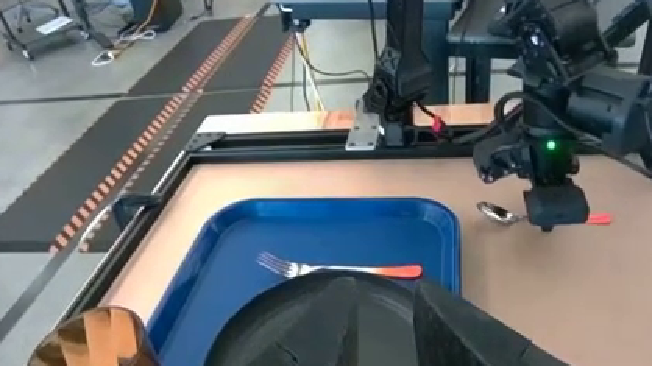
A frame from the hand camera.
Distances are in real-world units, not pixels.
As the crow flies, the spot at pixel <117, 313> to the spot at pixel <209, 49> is 3.31 meters.
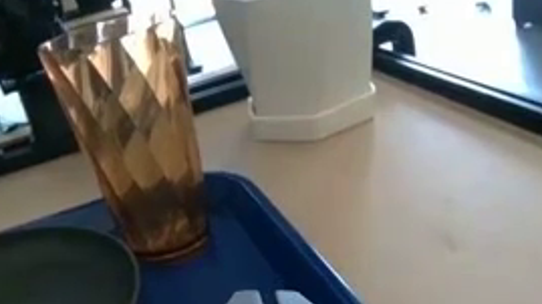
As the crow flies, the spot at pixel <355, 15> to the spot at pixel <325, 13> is 0.04 meters.
